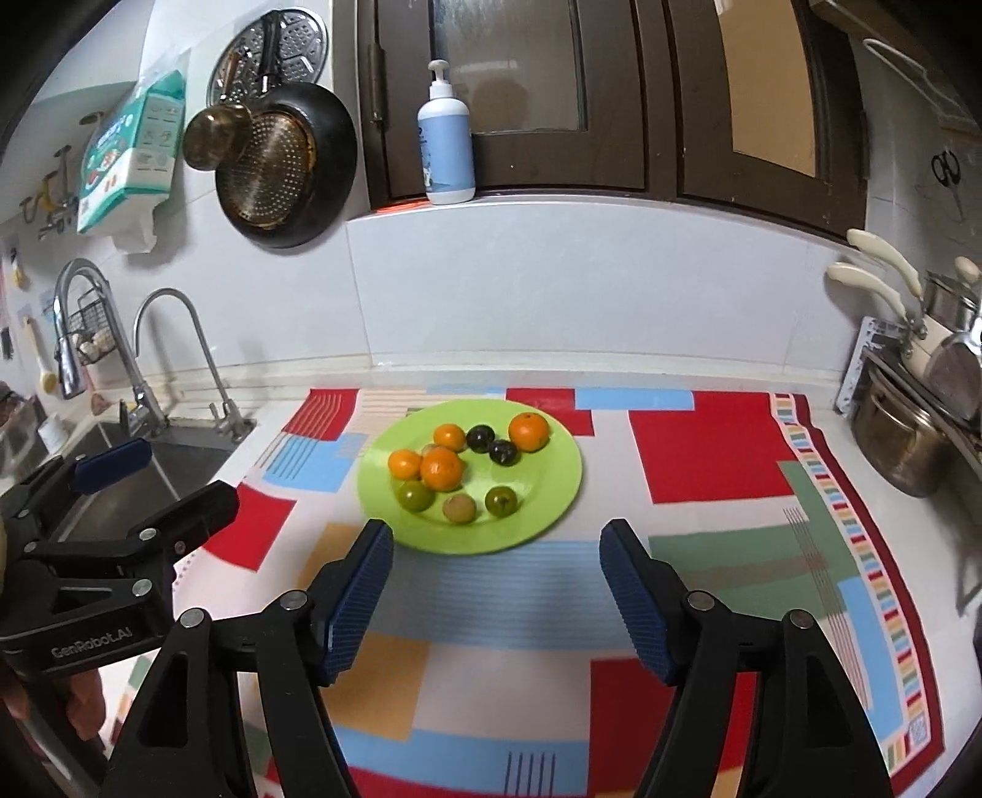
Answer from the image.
Q: If you packed items into a bag while scanning the picture left to right, would the faucet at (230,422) go in after the orange fruit at (526,430)? Format: JSON
A: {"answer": "no"}
Q: If a vertical line is drawn on the image halfway between the orange fruit at (526,430) and the faucet, is the orange fruit at (526,430) to its right or left? Format: JSON
A: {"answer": "right"}
